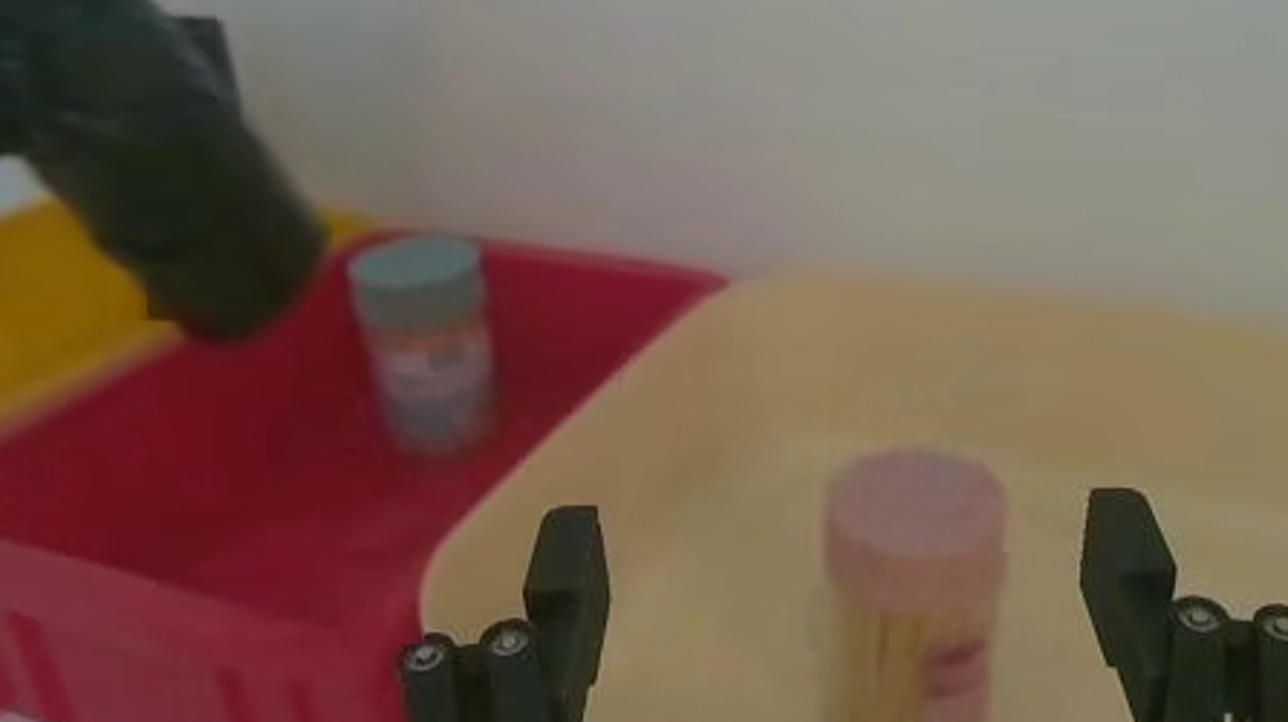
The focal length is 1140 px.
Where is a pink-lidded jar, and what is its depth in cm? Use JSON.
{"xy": [914, 515], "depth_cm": 29.9}
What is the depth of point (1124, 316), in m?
0.410
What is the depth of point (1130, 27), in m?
0.394
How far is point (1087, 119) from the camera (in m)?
0.412
